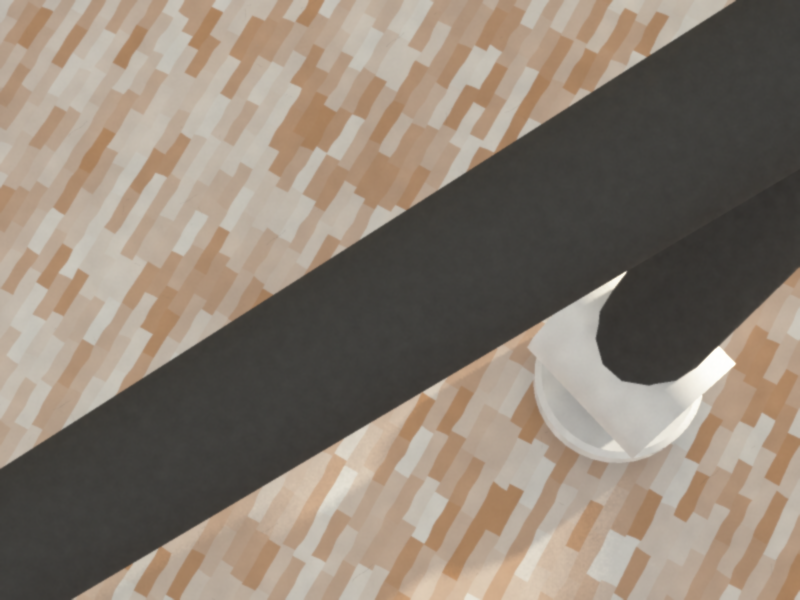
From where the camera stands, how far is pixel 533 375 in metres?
0.847

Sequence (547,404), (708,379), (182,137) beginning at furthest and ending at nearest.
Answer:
(182,137), (547,404), (708,379)

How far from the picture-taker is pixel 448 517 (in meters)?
0.832

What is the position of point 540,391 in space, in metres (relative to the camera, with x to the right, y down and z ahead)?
(0.087, 0.056, 0.811)

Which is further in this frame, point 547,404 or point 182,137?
point 182,137

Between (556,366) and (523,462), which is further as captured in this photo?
(523,462)

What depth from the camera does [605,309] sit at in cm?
70.2

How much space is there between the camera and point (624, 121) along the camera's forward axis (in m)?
0.435

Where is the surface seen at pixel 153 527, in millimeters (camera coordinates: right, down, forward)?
(-93, 86, 498)

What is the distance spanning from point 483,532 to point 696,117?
0.454 metres

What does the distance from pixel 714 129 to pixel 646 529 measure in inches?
17.57

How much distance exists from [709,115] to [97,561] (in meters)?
0.281

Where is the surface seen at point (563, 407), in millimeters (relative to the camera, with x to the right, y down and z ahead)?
(100, 66, 806)

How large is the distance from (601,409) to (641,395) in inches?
1.06

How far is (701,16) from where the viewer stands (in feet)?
2.922

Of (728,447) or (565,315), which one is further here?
(728,447)

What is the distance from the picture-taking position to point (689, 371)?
70.0cm

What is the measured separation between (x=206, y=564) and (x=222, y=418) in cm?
38.6

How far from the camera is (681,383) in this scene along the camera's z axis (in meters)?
0.702

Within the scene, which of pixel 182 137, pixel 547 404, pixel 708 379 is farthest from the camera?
pixel 182 137

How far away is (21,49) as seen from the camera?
92.0cm

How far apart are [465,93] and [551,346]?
0.773ft

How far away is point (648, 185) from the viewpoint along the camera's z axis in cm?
43.3
